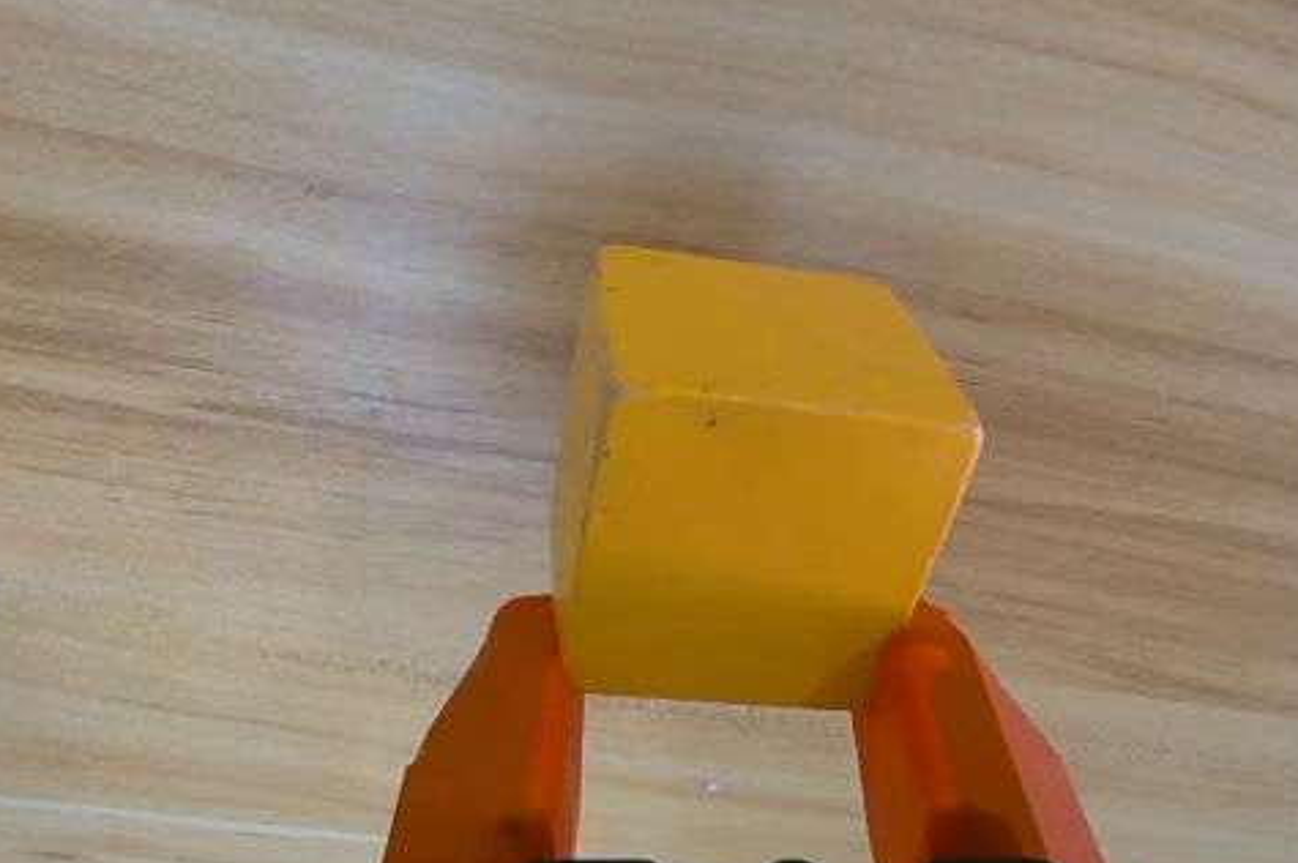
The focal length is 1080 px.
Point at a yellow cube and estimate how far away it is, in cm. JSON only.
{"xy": [771, 438], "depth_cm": 10.4}
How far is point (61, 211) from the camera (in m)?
0.177
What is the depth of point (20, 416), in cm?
19.2
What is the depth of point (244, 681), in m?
0.220
